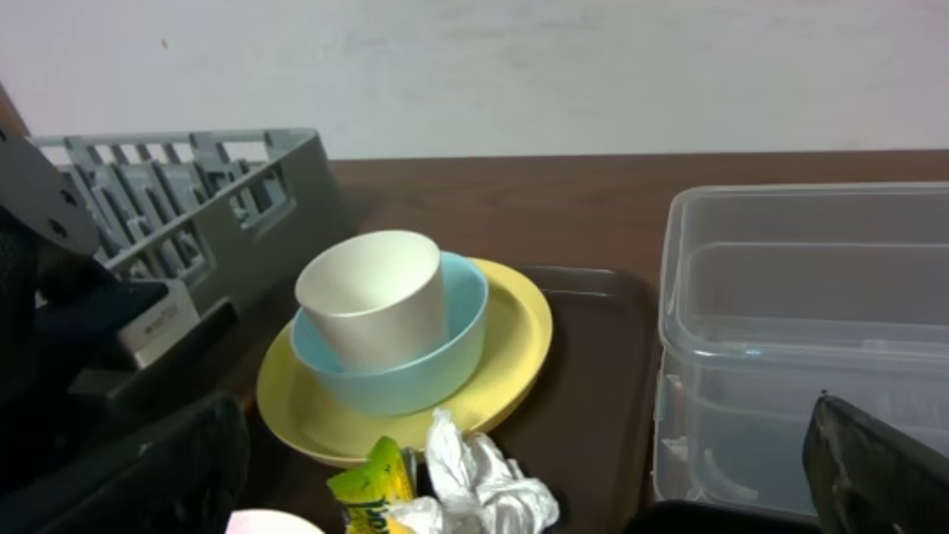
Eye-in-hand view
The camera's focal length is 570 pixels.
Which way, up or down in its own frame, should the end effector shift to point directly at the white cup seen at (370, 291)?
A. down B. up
A
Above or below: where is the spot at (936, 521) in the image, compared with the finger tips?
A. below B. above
A
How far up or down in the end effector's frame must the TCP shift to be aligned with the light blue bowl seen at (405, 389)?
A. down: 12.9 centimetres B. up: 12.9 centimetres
A
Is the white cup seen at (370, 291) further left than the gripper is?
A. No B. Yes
B
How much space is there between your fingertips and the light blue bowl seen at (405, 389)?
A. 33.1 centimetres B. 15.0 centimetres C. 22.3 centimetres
C
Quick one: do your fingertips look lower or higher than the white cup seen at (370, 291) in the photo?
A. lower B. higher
A
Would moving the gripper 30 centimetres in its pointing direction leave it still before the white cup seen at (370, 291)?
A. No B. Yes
A
